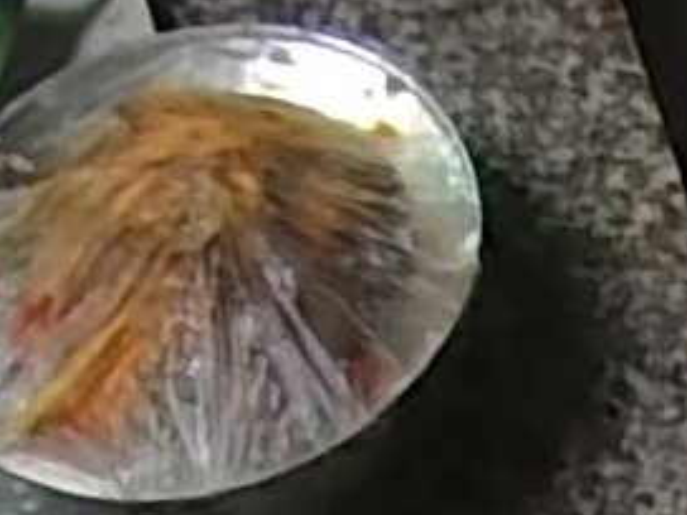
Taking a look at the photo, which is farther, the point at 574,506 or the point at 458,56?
the point at 458,56

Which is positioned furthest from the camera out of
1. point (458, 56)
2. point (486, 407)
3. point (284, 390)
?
point (458, 56)

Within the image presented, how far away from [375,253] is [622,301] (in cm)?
11.8

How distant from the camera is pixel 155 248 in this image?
0.526m

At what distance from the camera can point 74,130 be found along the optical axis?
0.606 meters

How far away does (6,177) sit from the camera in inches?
23.36

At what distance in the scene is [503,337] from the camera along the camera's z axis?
60.0 cm

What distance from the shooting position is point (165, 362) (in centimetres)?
52.4

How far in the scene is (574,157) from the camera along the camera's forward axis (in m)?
0.651

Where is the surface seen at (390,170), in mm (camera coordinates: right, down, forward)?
(16, -30, 572)

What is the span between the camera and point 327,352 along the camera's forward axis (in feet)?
1.684

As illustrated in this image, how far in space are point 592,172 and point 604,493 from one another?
5.62 inches

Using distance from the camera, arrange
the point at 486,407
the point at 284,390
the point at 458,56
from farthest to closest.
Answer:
1. the point at 458,56
2. the point at 486,407
3. the point at 284,390

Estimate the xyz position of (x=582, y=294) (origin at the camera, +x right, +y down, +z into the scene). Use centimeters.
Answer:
(8.7, 1.3, 60.9)

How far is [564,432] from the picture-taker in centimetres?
57.1

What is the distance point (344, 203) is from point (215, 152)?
1.75 inches

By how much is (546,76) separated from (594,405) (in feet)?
0.539

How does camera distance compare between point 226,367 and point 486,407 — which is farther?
point 486,407

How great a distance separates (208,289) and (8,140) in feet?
0.440

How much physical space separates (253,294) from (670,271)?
175mm

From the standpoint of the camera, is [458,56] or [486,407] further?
[458,56]

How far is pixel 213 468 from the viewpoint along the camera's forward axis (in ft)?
1.646

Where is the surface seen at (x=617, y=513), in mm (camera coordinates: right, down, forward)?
(90, 84, 549)
